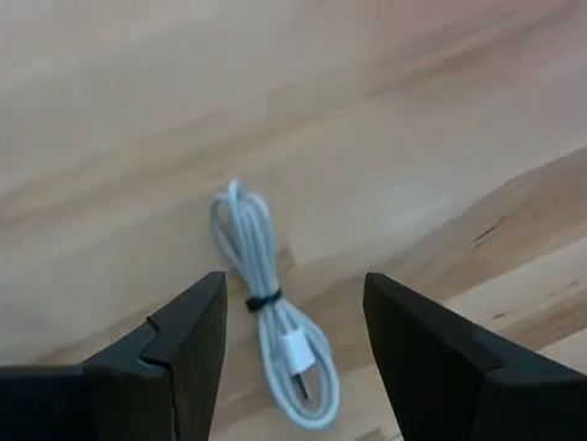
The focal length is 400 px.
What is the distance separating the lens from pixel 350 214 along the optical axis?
0.618 ft

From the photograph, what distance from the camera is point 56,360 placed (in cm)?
16.4

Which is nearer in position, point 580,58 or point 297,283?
point 297,283

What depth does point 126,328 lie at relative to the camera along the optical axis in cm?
16.9

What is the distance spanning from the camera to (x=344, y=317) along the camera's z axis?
0.612 feet

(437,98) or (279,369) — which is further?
(437,98)

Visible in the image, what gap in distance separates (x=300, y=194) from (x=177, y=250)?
61 mm

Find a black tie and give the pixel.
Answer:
[257,303]

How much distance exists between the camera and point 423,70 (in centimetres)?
19.6

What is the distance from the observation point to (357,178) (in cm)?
18.9

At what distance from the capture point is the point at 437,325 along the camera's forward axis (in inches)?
3.04

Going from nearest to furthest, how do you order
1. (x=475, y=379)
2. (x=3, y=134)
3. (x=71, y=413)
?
1. (x=71, y=413)
2. (x=475, y=379)
3. (x=3, y=134)

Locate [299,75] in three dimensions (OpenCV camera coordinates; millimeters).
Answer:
(2, -68, 186)

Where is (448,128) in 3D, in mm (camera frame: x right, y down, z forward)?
(75, -45, 198)

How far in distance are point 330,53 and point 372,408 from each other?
169mm

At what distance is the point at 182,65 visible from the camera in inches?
6.96

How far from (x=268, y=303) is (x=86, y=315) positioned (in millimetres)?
80

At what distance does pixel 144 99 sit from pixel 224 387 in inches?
5.28
